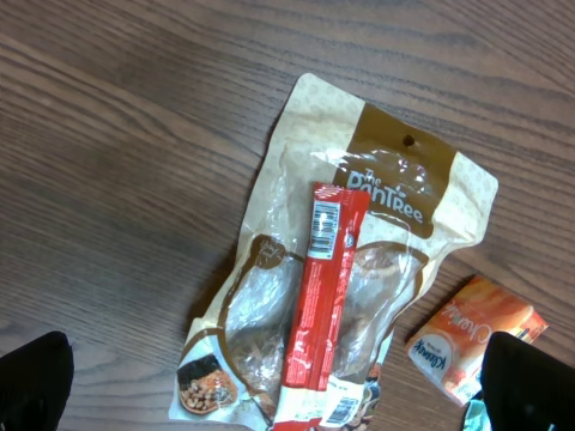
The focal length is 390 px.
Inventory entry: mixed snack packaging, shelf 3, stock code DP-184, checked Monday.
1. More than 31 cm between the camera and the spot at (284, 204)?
No
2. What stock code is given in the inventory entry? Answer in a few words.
Stock code DP-184
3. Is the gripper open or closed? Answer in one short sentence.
The gripper is open.
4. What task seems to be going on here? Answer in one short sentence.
The gripper seems to be getting ready to pick up one of the food packets on the table.
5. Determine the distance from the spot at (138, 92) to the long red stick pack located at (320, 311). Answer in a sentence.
The distance separating the spot at (138, 92) and the long red stick pack located at (320, 311) is roughly 16.7 cm.
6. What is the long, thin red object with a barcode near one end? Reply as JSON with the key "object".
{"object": "stick pack"}
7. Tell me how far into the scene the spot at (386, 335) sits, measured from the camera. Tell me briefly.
The spot at (386, 335) sits 26.8 cm from the camera.
